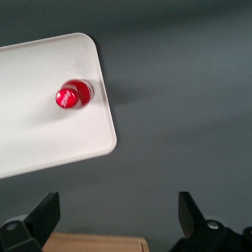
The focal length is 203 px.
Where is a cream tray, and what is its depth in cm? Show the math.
Location: (6, 120)
Edges: (13, 45), (39, 169)
Size in pixels = √((39 − 13)² + (169 − 45)²) = 127 px
True size ≈ 27.3 cm
Distance = focal length × true size / size in pixels = 203 × 27.3 / 127 = 43.6 cm
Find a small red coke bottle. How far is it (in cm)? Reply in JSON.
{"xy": [72, 95], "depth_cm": 27.5}
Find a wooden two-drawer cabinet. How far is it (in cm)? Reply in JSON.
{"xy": [96, 243], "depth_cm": 49.2}
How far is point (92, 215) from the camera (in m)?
0.511
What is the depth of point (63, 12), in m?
0.405
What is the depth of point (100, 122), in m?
0.460
